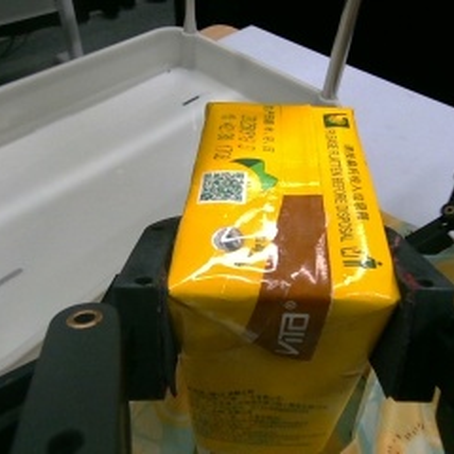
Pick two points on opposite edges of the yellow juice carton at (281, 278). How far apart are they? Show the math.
True span ≈ 4.0 cm
Edge pixels: (169, 278), (392, 278)
Apparent span = 392 − 169 = 223 px
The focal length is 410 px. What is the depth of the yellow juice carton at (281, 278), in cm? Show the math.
Distance = focal length × true span / apparent span = 410 × 4.0 / 223 = 7.4 cm
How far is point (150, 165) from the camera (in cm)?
32.1
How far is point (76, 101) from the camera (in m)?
0.363
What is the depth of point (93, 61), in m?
0.357
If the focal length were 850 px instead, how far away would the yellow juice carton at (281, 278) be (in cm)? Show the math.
Distance = focal length × true span / apparent span = 850 × 4.0 / 223 = 15.2 cm
